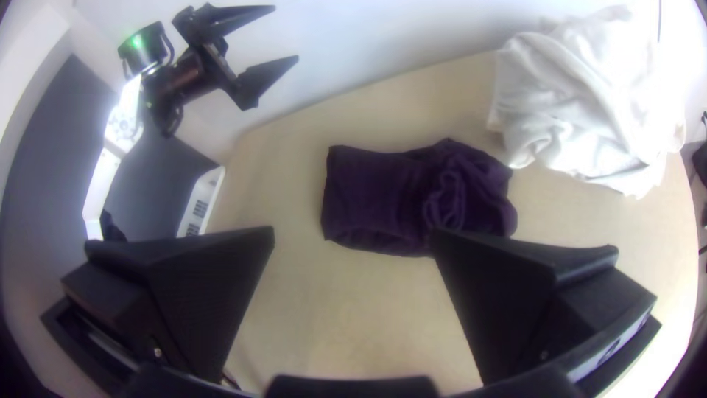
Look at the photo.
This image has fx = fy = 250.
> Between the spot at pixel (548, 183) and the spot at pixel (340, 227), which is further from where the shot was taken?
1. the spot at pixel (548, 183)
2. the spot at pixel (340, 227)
2
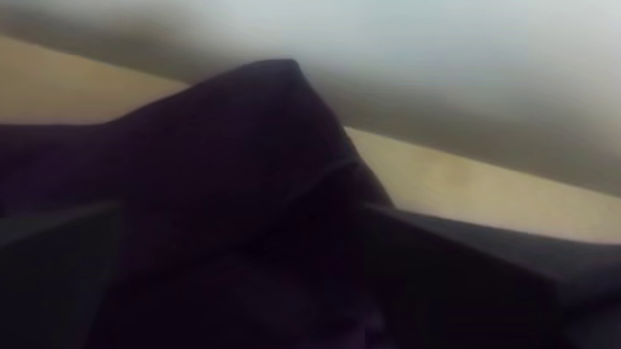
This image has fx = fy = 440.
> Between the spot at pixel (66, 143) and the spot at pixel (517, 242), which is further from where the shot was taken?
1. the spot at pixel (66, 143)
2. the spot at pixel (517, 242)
1
